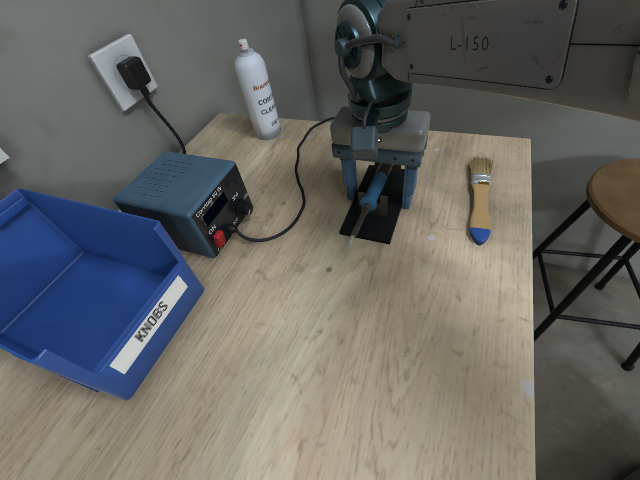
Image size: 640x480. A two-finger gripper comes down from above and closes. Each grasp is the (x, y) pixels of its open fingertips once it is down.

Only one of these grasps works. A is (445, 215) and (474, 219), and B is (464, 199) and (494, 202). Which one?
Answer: B

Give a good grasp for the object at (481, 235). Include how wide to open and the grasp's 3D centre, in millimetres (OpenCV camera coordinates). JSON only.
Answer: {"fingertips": [[462, 196], [497, 200]], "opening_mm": 45, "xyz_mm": [222, -58, 452]}

